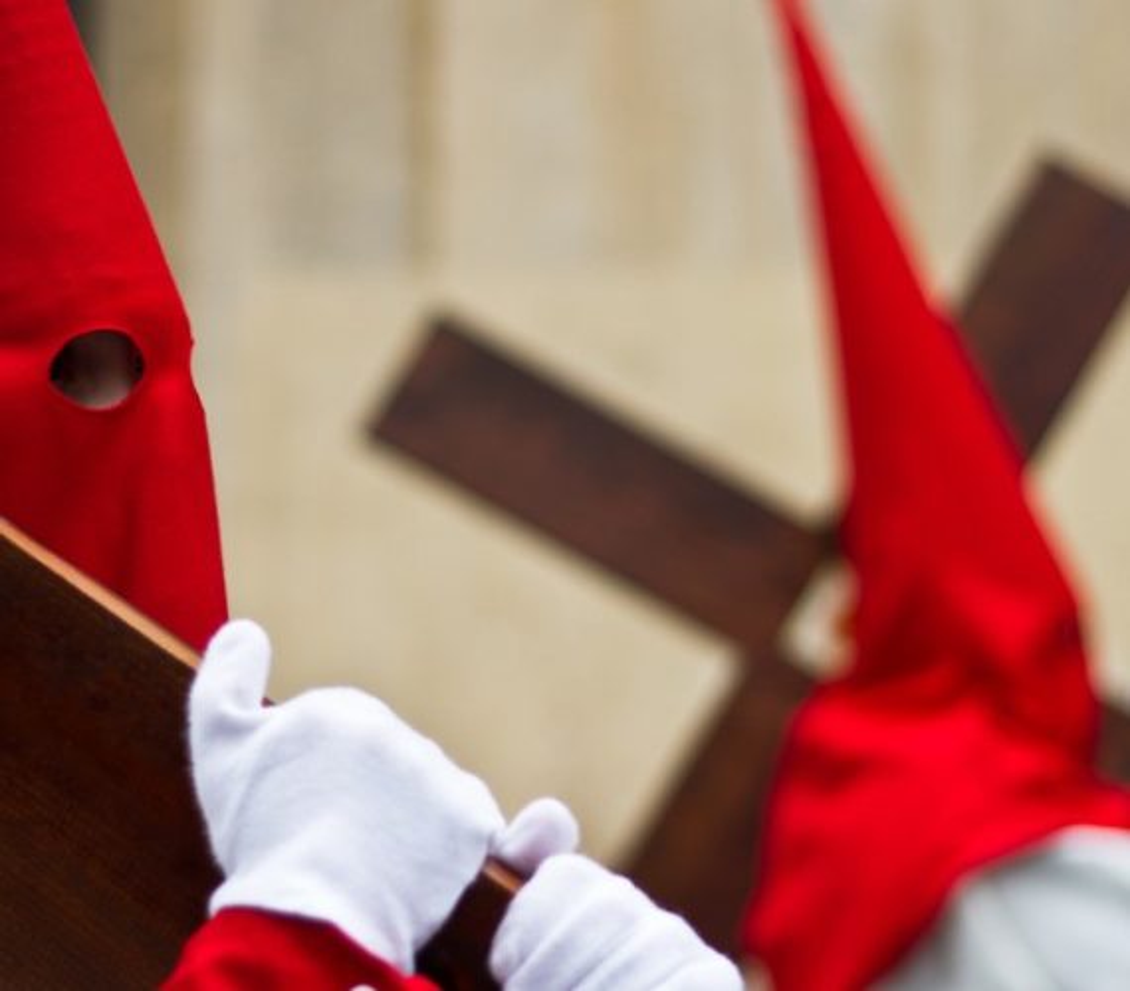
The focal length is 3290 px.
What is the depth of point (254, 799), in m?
1.121
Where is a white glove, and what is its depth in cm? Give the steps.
Location: (332, 803)
Opposite edges: (193, 688), (451, 906)
Size in pixels = √((451 - 193)² + (906 - 688)²) = 338 px
True size ≈ 11.5 cm
Depth = focal length × true size / size in pixels = 3290 × 11.5 / 338 = 111.9 cm
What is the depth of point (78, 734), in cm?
112.9
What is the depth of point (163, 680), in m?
1.126
